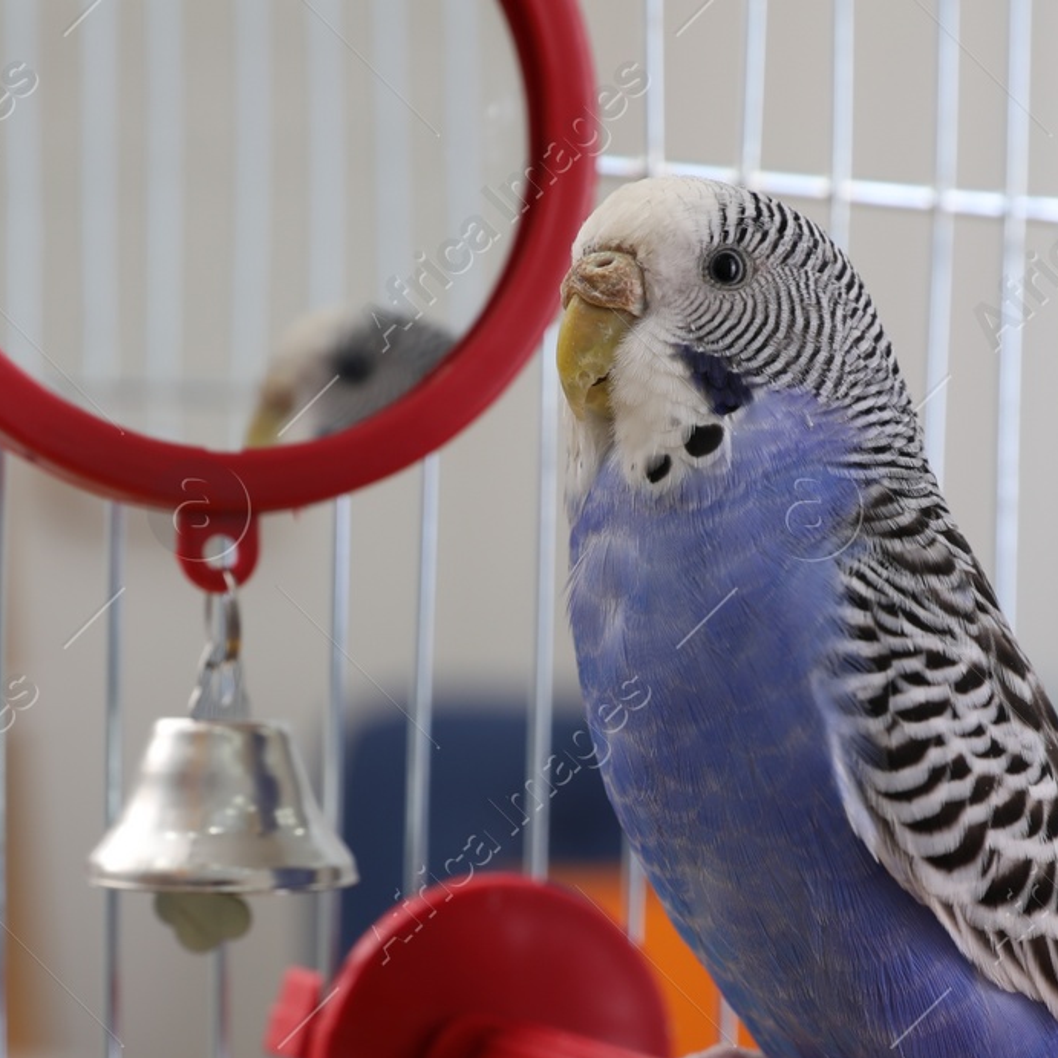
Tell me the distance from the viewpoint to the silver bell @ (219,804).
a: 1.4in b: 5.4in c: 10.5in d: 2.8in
c

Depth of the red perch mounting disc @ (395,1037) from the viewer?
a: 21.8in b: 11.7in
b

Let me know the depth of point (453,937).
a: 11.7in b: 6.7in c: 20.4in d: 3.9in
a

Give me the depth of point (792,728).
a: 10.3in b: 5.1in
a

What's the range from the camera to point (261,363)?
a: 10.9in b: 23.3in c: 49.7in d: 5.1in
a

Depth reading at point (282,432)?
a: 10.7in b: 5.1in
a

